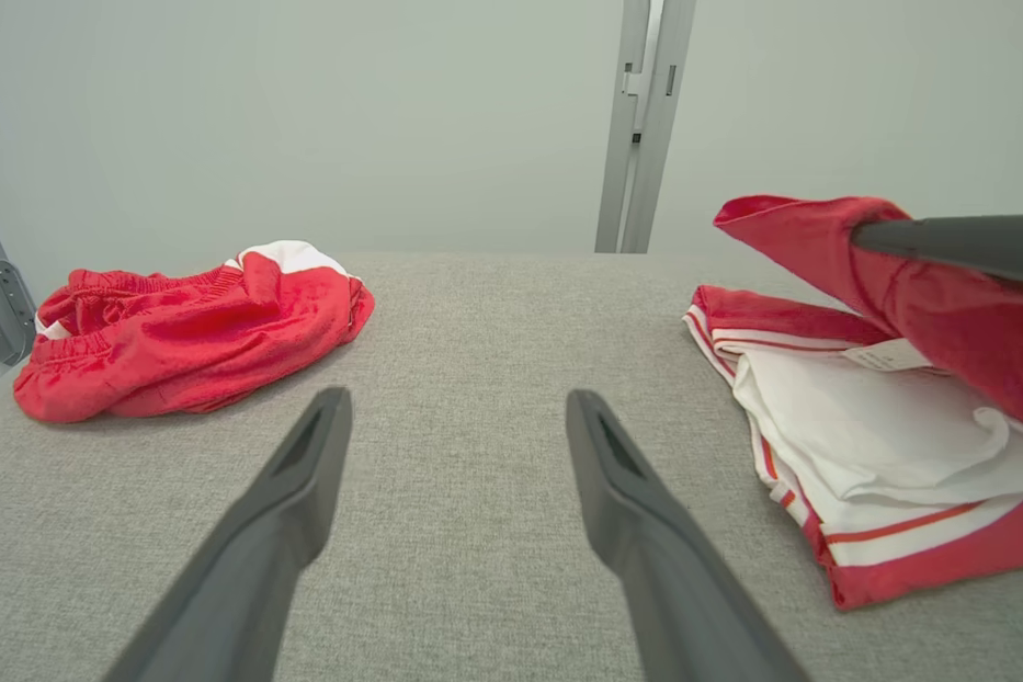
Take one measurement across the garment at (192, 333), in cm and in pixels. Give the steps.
Physical size ≈ 22.1 cm
Edge pixels: (31, 356), (372, 308)
Size in pixels = √((372 - 31)² + (356 - 308)²) = 344 px
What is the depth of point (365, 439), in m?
0.282
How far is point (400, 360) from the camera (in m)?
0.339
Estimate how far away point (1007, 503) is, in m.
0.215
